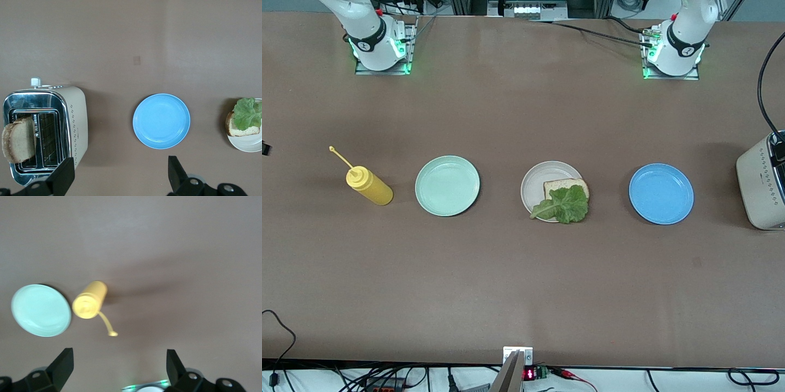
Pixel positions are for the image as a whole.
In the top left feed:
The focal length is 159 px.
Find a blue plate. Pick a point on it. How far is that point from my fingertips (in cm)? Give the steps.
Where the fingertips would meet: at (122, 159), depth ≈ 16.4 cm
Blue plate: at (161, 121), depth ≈ 56.1 cm
Forward = object depth − fingertip depth = 56.1 − 16.4 = 39.7 cm
Right of the fingertips ≈ 11.5 cm
Down from the fingertips ≈ 1.3 cm
Straight-line distance = √(forward² + right² + down²) = √(39.7² + 11.5² + 1.3²) = 41.4 cm
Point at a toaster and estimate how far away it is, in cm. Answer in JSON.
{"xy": [76, 122], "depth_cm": 42.7}
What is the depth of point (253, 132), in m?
0.559
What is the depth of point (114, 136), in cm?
57.0
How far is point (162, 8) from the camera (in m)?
0.512
